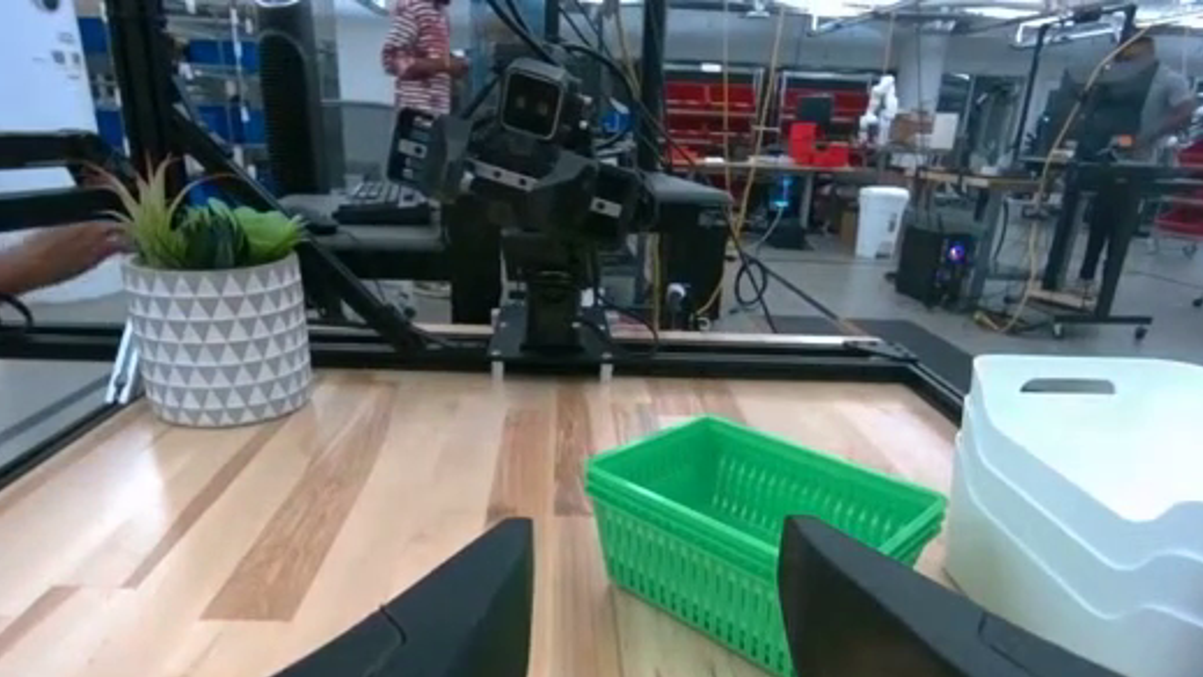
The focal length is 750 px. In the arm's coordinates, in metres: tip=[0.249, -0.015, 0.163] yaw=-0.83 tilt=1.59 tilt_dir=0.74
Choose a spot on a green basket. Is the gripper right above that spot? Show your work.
Green basket: at (696, 485)
Where the gripper would land: below the image
Error right in the image ≈ 0.065 m
Error up in the image ≈ 0.345 m
Image right, in the arm's axes = (cos(yaw), sin(yaw)) = (cos(-0.83), sin(-0.83)) = (0.675, -0.738)
Image up, in the arm's axes = (-sin(yaw), cos(yaw)) = (0.738, 0.675)
Move = error right × image right + error up × image up = 0.065 × (0.675, -0.738) + 0.345 × (0.738, 0.675) = (0.298, 0.185) m
Goal = tip + move = (0.249, -0.015) + (0.298, 0.185) = (0.547, 0.170) m
Length of the move = √(0.298² + 0.185²) = 0.351 m
Lined up (within 0.02 m)? 0.351 ≥ 0.02, so no
